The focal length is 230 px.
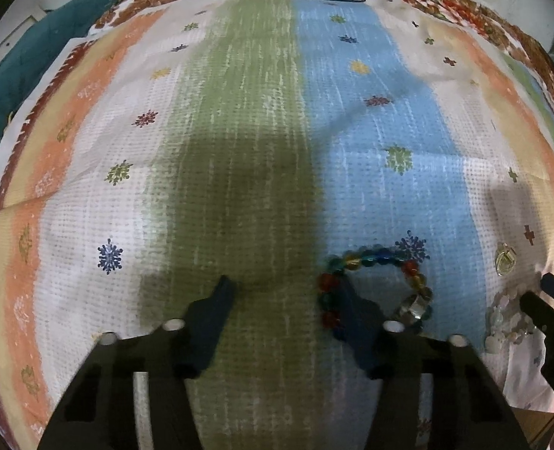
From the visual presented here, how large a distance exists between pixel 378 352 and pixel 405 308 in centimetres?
5.4

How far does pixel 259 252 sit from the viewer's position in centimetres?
12.0

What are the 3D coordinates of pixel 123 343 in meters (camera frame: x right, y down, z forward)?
(-0.058, 0.044, 0.065)

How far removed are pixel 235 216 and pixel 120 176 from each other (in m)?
0.093

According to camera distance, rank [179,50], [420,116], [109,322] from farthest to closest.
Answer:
[179,50]
[420,116]
[109,322]

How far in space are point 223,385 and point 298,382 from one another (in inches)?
1.50

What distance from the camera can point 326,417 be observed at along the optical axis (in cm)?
8.9

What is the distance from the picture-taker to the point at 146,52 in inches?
7.71

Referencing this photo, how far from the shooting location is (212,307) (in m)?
0.090

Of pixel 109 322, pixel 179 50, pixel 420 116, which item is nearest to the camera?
pixel 109 322

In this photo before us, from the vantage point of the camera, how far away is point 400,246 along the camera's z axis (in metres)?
0.119

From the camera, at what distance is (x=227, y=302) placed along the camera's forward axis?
0.334 feet

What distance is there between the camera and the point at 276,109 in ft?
0.499

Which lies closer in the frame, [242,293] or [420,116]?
[242,293]

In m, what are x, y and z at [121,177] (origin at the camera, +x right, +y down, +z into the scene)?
(-0.108, -0.033, 0.135)

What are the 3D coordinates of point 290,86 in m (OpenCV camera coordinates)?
(0.010, -0.108, 0.160)

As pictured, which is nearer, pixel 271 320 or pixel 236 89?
pixel 271 320

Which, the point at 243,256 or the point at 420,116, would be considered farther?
the point at 420,116

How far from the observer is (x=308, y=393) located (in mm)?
95

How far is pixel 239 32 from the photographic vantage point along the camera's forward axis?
195 millimetres

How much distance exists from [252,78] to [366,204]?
135 millimetres

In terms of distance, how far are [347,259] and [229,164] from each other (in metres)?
0.088
